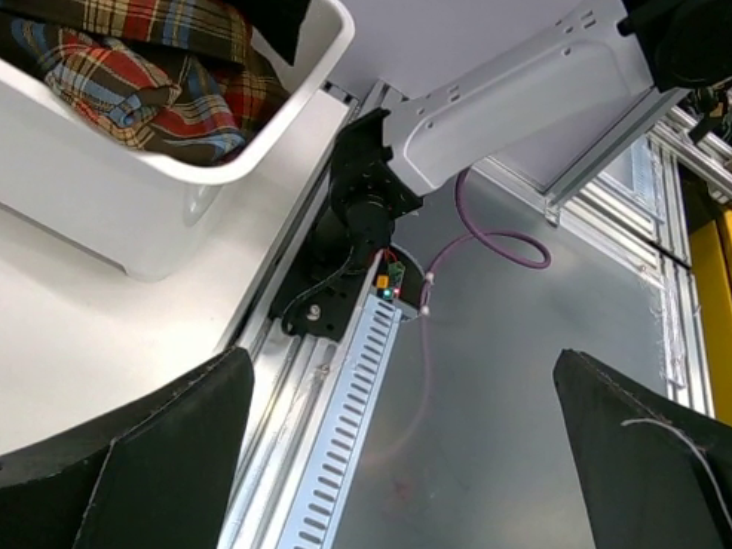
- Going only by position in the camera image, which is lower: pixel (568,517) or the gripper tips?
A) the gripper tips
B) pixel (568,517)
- B
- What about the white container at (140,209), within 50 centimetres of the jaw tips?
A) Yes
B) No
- A
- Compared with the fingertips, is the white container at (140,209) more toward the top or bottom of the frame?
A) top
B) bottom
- A
